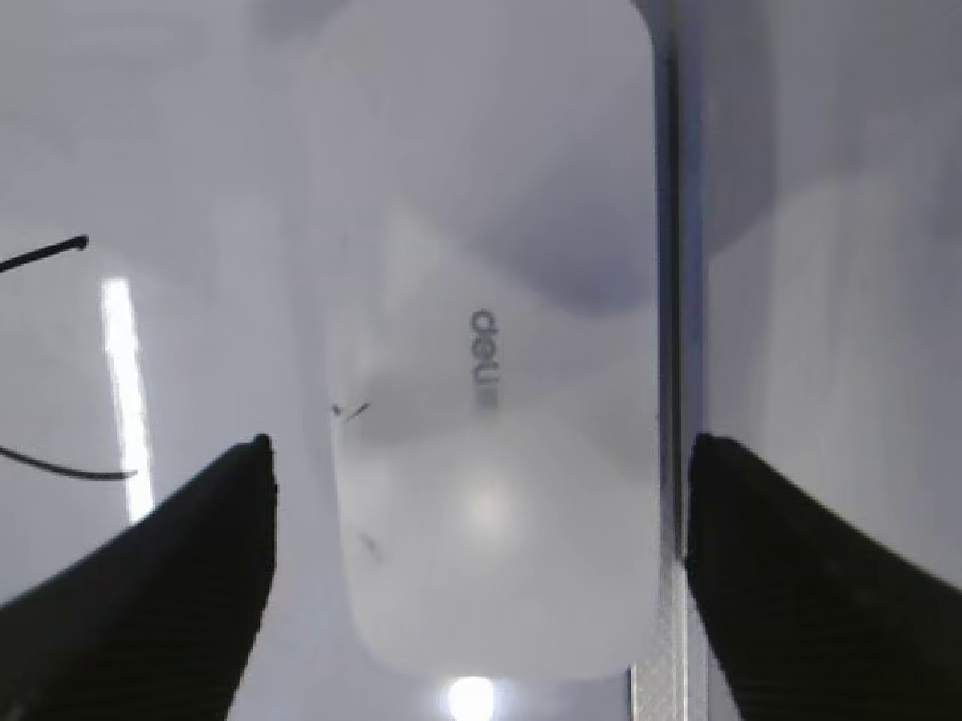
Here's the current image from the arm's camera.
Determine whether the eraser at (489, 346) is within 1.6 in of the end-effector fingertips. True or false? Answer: True
